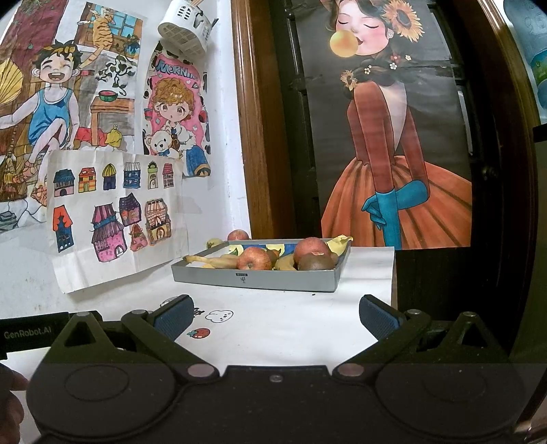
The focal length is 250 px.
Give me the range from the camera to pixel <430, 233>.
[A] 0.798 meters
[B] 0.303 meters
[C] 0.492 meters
[A]

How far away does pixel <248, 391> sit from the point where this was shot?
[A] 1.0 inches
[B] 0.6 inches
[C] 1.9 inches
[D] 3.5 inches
[C]

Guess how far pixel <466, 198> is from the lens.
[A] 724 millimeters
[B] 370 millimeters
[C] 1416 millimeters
[A]

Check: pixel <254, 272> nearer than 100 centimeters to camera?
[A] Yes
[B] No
[A]

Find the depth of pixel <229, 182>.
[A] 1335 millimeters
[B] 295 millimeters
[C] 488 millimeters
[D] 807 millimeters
[D]

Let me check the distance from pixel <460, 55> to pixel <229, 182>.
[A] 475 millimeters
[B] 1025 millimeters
[B]

